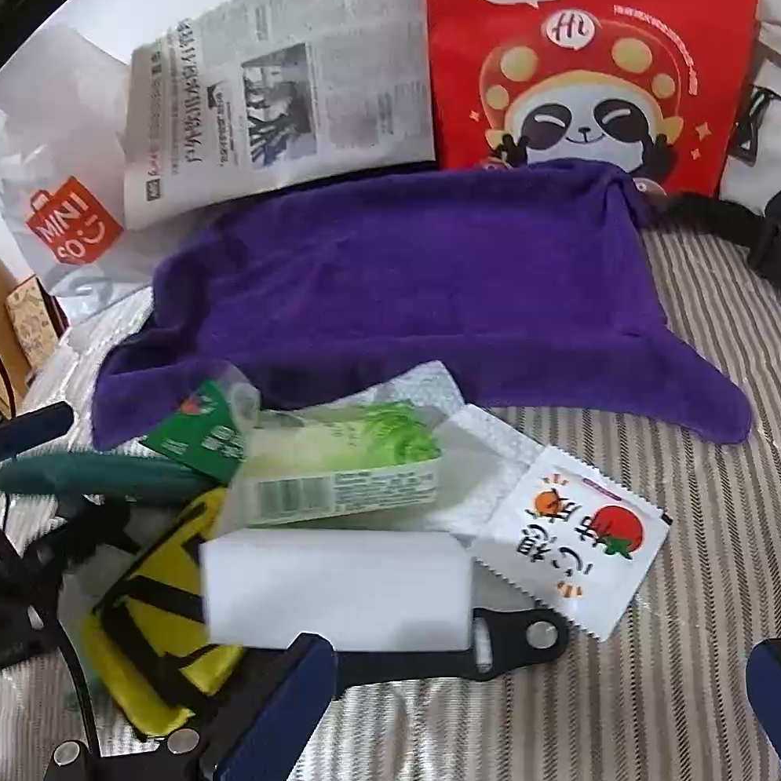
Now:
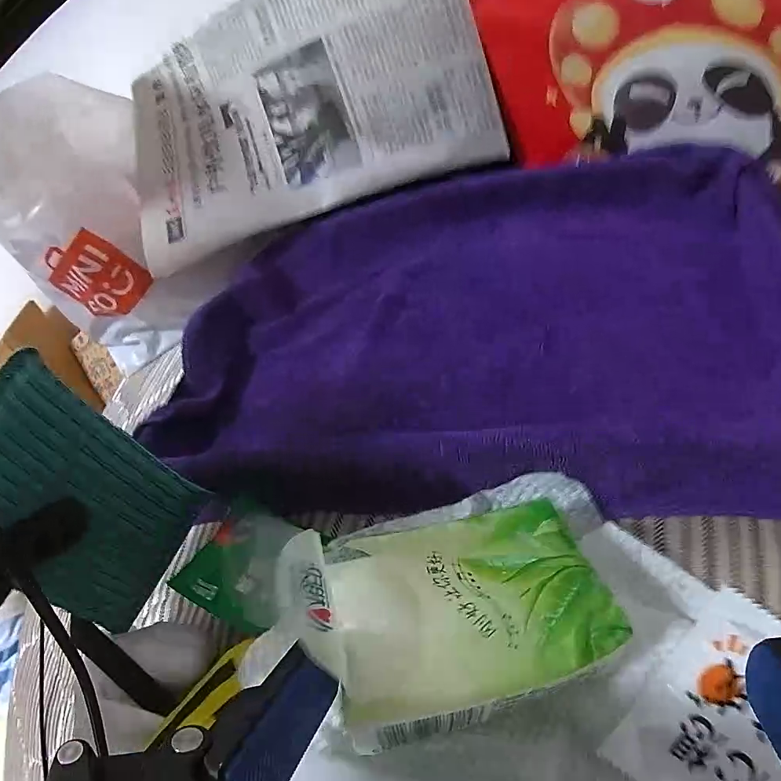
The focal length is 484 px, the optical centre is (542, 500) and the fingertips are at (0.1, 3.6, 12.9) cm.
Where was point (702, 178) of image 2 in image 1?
[585, 185]
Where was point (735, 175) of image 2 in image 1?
[607, 184]
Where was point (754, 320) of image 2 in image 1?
[604, 285]
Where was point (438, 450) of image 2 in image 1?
[353, 367]
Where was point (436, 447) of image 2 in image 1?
[352, 365]
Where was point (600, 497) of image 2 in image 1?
[469, 390]
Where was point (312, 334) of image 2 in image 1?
[259, 288]
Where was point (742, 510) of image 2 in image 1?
[578, 403]
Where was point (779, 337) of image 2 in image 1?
[619, 293]
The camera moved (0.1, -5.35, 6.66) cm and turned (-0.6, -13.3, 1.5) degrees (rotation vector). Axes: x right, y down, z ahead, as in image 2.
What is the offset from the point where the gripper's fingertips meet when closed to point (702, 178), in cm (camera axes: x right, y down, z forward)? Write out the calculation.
Match in image 1: (585, 185)
Lens distortion: too large to triangulate
Depth by eye ~ 21.9 cm
Right of the camera ~ 9.1 cm
Down from the camera ~ -18.3 cm
Offset = (right, down, depth) - fingertips = (9.1, -18.3, 21.9) - (0.1, 3.6, 12.9) = (9.0, -21.9, 9.0) cm
Between the fingers? no
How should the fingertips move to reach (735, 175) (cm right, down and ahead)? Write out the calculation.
Match in image 1: (607, 184)
Lens distortion: too large to triangulate
Depth by eye ~ 20.3 cm
Right of the camera ~ 10.4 cm
Down from the camera ~ -17.6 cm
Offset = (right, down, depth) - fingertips = (10.4, -17.6, 20.3) - (0.1, 3.6, 12.9) = (10.3, -21.2, 7.4) cm
Between the fingers? no
